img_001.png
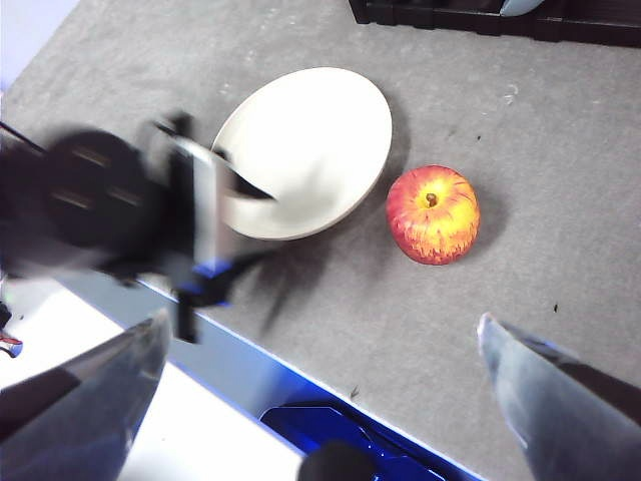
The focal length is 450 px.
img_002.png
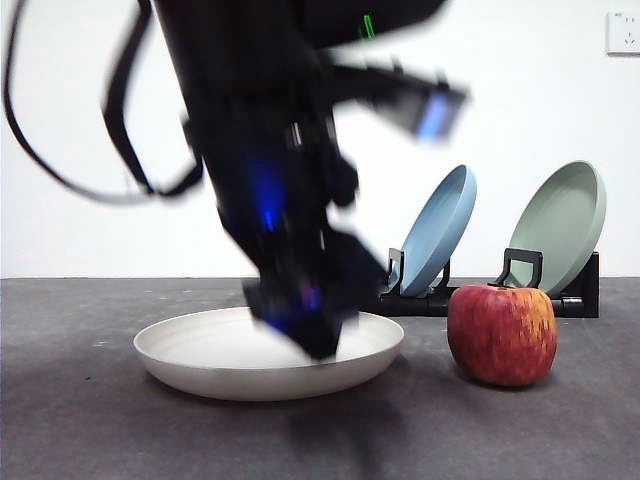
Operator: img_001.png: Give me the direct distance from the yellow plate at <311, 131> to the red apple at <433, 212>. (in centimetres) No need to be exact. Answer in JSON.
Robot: {"result_cm": 21}
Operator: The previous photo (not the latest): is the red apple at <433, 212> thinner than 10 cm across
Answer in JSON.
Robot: {"result": true}
